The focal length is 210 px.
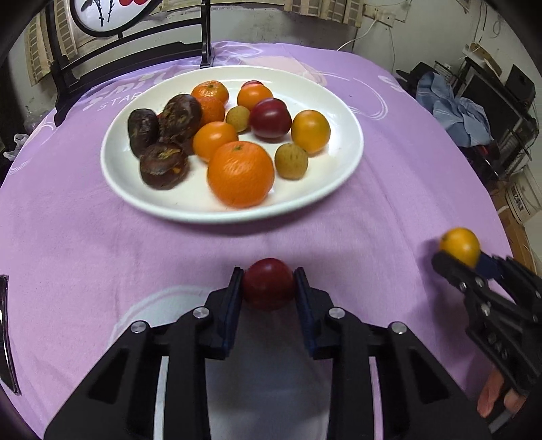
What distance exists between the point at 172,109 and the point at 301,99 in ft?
0.532

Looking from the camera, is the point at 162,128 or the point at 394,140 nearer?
the point at 162,128

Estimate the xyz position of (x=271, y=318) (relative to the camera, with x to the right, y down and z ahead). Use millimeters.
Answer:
(2, 60, 120)

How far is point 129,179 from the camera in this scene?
13.9 centimetres

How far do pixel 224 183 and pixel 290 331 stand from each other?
0.101 metres

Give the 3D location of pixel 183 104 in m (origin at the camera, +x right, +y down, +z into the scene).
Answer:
(-0.067, -0.094, 0.137)

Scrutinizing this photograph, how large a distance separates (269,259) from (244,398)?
9.1cm

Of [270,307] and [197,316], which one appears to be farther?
[270,307]

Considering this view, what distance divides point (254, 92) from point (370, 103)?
0.196 metres

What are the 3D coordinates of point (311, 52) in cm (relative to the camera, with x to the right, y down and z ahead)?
(10.0, -39.3, 35.1)

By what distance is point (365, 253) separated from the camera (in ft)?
0.482

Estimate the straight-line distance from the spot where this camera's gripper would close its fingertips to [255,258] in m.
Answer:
0.016

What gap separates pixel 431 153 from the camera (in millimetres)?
218

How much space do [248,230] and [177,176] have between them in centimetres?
6.8

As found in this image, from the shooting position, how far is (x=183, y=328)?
0.218ft

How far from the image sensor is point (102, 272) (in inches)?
4.71

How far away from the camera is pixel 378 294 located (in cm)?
13.2

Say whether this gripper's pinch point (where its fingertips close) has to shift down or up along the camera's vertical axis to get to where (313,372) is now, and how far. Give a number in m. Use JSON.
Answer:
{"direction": "down", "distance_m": 0.059}

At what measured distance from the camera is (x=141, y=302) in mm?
115

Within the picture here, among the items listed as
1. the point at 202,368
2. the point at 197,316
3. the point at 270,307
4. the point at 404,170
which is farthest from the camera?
the point at 404,170

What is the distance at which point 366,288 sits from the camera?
0.134 meters

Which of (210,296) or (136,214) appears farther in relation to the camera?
(136,214)

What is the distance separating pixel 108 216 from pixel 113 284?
61 mm

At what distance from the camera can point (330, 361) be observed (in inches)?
4.25

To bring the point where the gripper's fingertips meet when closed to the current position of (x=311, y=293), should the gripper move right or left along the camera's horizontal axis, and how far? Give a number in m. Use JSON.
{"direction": "right", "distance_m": 0.021}

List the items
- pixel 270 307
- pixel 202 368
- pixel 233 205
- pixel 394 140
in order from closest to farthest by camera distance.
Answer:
pixel 202 368 < pixel 270 307 < pixel 233 205 < pixel 394 140

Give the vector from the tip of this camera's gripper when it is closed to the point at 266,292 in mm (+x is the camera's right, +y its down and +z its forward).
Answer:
(0, 1, -27)
